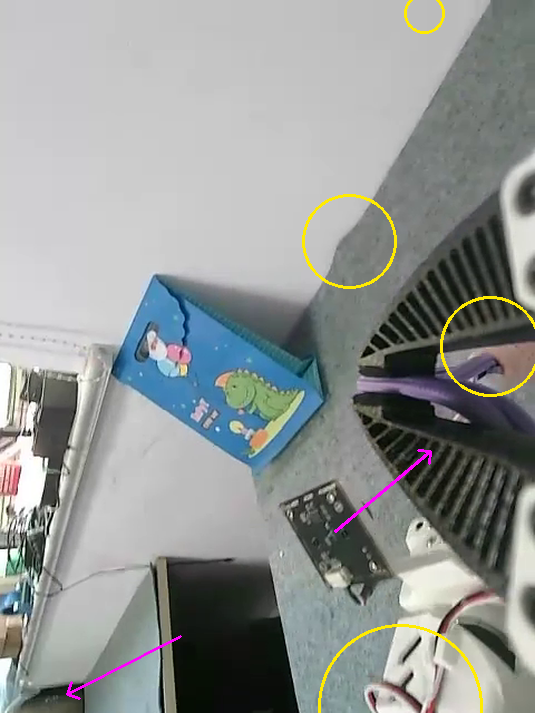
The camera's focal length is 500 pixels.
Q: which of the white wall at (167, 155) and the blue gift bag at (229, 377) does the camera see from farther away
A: The blue gift bag.
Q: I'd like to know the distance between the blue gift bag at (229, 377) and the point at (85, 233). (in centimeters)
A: 25.9 cm.
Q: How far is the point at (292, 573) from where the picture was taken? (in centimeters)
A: 66.1 cm.
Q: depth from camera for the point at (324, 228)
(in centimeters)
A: 63.8 cm.
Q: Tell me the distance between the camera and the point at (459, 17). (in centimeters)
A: 48.3 cm.
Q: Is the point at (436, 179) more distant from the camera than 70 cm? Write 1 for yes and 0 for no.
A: 0
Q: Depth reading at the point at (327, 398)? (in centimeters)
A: 64.0 cm.
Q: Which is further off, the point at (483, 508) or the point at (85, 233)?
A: The point at (85, 233).
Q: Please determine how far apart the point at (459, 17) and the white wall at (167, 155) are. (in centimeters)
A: 32.0 cm.
